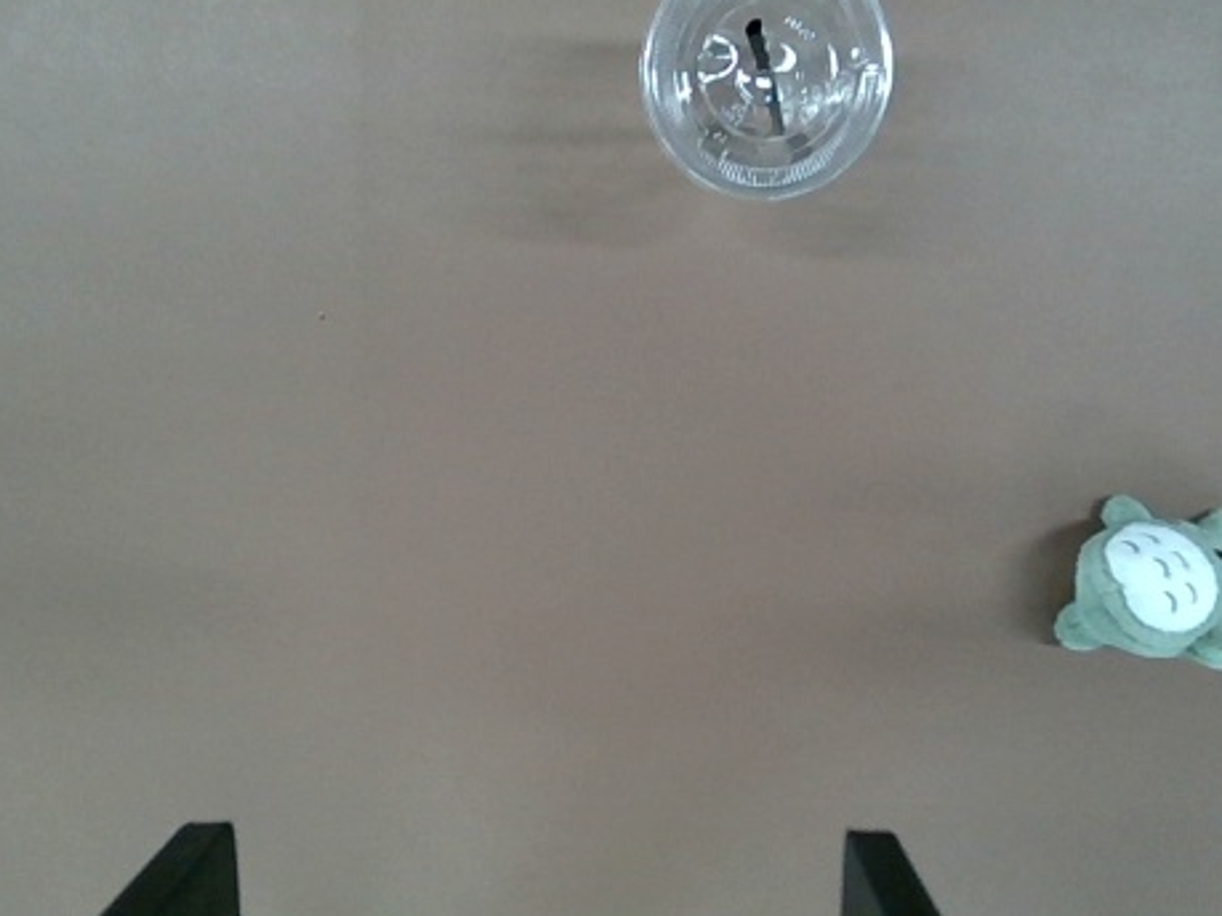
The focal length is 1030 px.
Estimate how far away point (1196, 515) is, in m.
0.60
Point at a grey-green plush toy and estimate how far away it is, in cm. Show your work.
Pixel: (1164, 589)
Edge pixels: (1154, 655), (1173, 523)
Apparent size = sqrt((1173 - 1154)^2 + (655 - 523)^2) = 133 px
Actual size: about 7.2 cm
Depth = focal length * actual size / apparent size = 1030 * 7.2 / 133 = 55.8 cm
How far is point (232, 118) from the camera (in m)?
0.54
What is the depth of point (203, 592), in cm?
61.4
